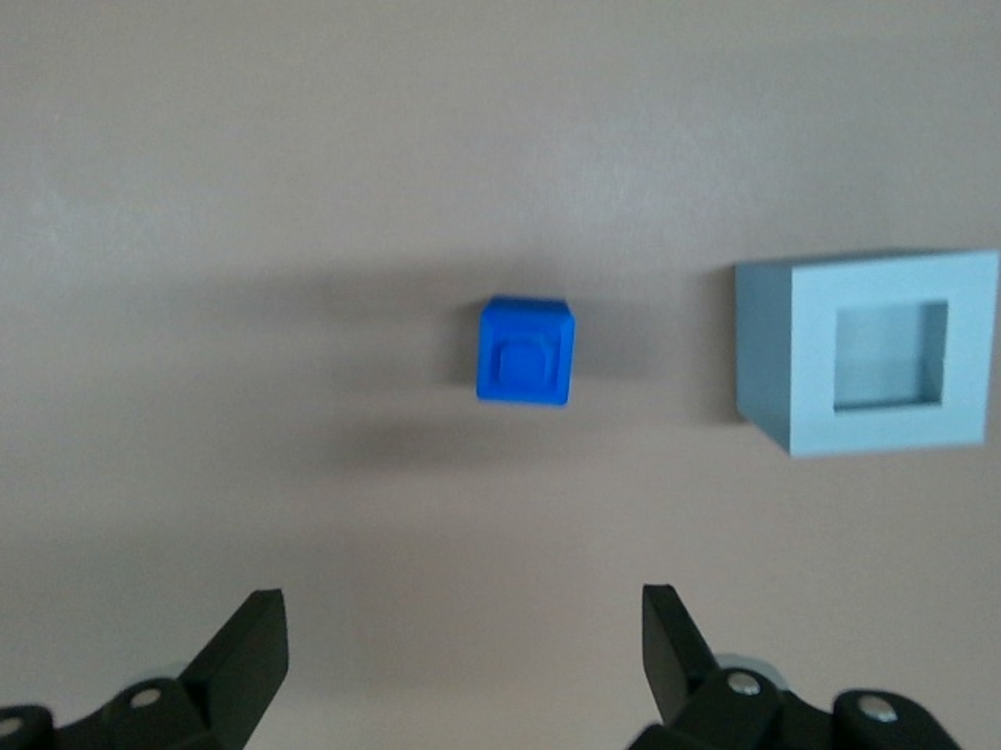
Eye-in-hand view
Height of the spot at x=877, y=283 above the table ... 80mm
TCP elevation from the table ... 213mm
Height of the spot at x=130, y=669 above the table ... 0mm
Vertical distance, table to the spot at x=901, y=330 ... 73mm
